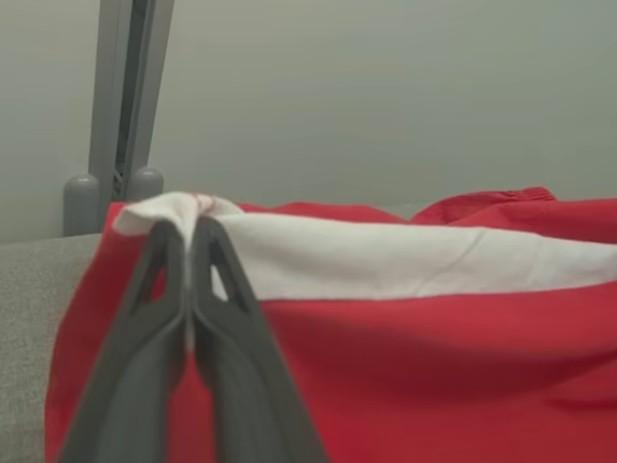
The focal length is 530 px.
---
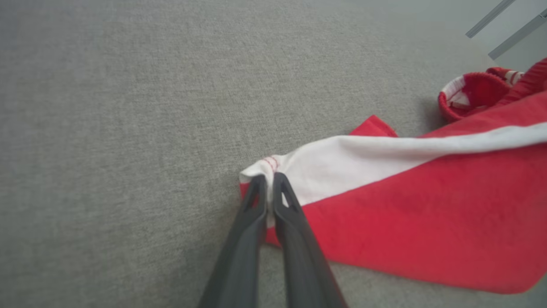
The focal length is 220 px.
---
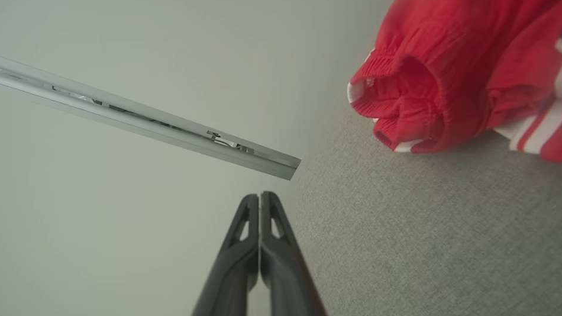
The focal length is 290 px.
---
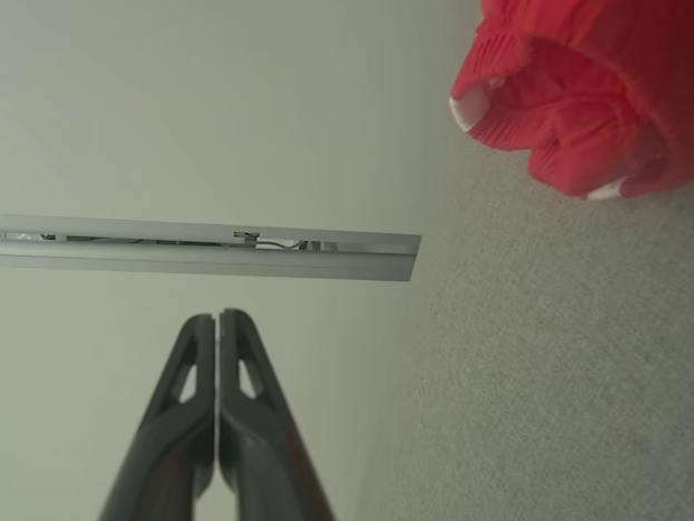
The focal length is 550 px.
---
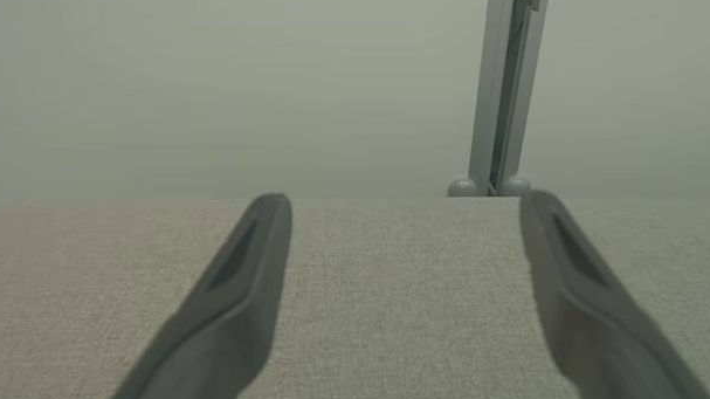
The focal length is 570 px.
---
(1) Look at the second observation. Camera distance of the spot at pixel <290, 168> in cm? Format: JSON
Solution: {"result_cm": 12.0}
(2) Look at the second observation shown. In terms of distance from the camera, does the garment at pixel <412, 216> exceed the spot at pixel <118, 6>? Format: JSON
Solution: {"result": false}
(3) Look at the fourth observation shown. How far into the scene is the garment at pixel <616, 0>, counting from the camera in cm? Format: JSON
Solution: {"result_cm": 13.2}
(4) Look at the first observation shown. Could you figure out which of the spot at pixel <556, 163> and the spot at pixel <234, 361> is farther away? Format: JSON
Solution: {"result": "spot at pixel <556, 163>"}
